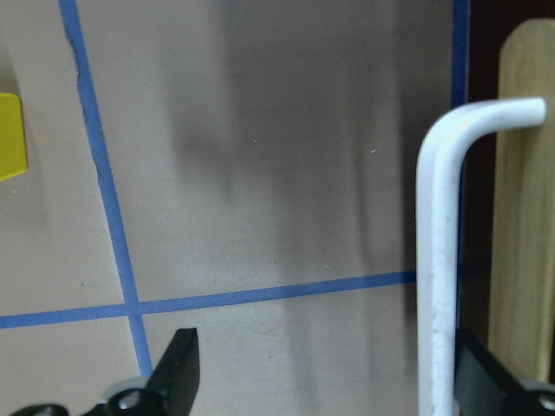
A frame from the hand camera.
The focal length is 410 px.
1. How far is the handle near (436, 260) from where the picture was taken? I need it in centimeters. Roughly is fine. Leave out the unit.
15
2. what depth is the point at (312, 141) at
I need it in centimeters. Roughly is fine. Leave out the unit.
27
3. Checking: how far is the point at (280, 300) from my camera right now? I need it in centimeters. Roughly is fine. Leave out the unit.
30
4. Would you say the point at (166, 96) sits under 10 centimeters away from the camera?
No.
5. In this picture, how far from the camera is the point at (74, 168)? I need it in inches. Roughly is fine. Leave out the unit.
10
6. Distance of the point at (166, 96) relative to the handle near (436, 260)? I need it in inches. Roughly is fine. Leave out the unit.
8
